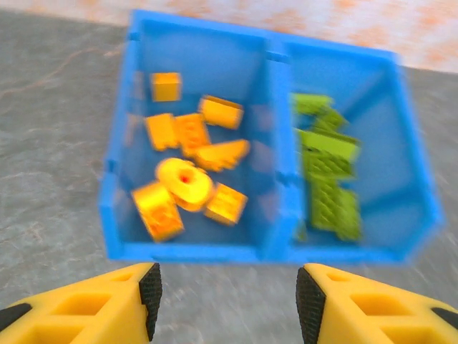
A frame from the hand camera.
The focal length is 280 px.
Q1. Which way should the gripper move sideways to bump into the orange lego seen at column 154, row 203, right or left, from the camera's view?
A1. left

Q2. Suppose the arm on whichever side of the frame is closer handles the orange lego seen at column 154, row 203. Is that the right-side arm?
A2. no

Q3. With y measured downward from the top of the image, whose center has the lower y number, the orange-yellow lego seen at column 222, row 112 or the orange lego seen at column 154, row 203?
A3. the orange-yellow lego

